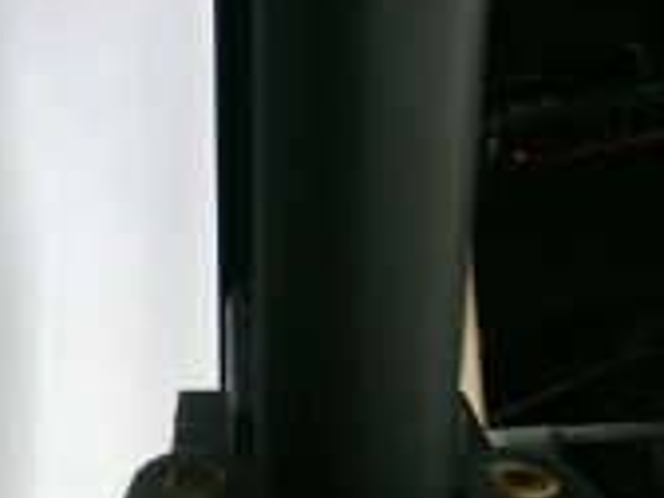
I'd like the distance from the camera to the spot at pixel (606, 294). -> The image puts the spot at pixel (606, 294) at a depth of 2.0 m.
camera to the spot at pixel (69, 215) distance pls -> The spot at pixel (69, 215) is at a depth of 0.2 m.
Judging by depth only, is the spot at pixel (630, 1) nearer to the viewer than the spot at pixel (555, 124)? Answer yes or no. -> Yes
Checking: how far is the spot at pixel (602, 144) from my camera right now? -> From the lens, the spot at pixel (602, 144) is about 2.1 m away.
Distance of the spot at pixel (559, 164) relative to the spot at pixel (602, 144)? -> The spot at pixel (602, 144) and the spot at pixel (559, 164) are 0.1 m apart.
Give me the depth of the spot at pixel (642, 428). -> The z-distance from the camera to the spot at pixel (642, 428) is 1.6 m.
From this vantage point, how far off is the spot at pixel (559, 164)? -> The z-distance from the camera to the spot at pixel (559, 164) is 2.1 m.
